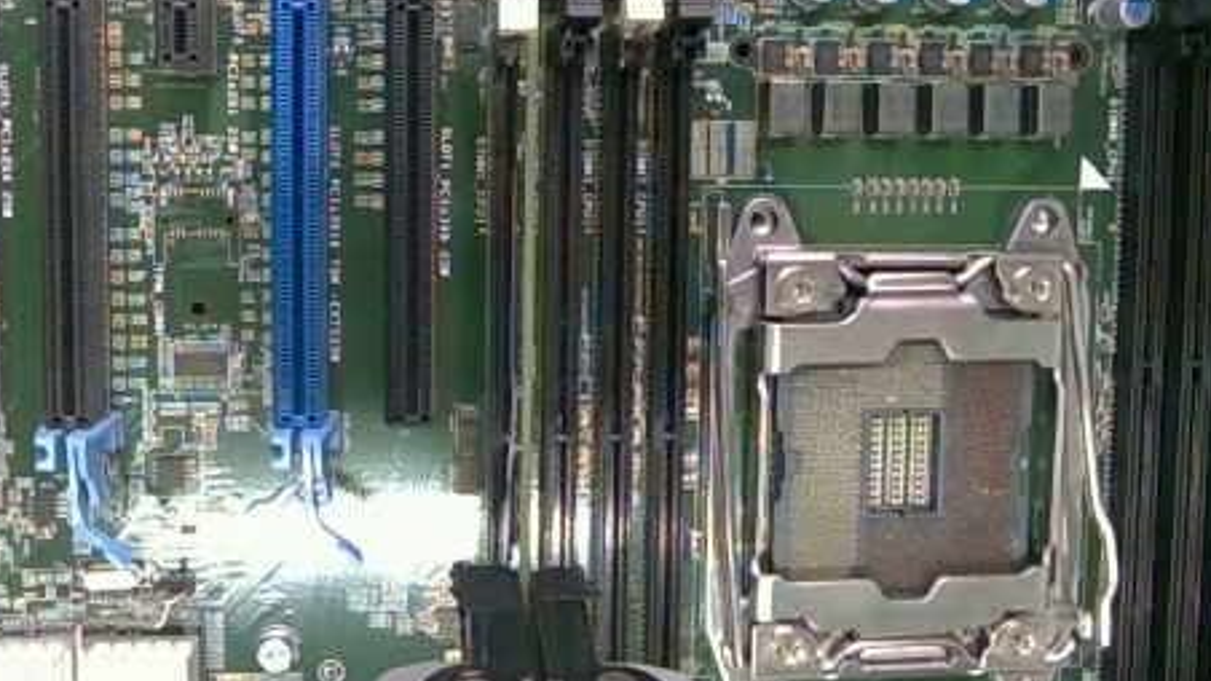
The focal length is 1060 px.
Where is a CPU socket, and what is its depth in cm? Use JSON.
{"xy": [898, 449], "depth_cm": 20.5}
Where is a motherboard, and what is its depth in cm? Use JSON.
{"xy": [387, 148], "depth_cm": 19.8}
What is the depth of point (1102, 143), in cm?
20.6
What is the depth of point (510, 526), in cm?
20.3
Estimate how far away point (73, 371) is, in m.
0.20
